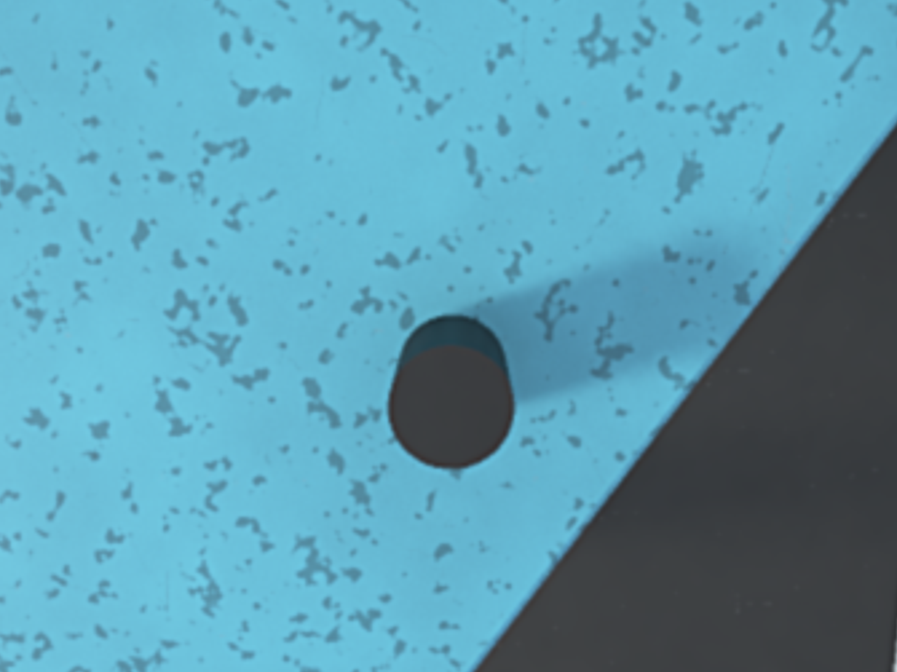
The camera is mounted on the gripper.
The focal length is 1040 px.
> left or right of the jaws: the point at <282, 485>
Should be left.
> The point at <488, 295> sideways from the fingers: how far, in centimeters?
1.3 cm right or so.
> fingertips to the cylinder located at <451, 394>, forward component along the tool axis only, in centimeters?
Roughly 11.6 cm.
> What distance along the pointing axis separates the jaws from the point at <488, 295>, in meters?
Looks like 0.156 m.
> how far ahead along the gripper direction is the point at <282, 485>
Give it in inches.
That'd be 6.2 in.
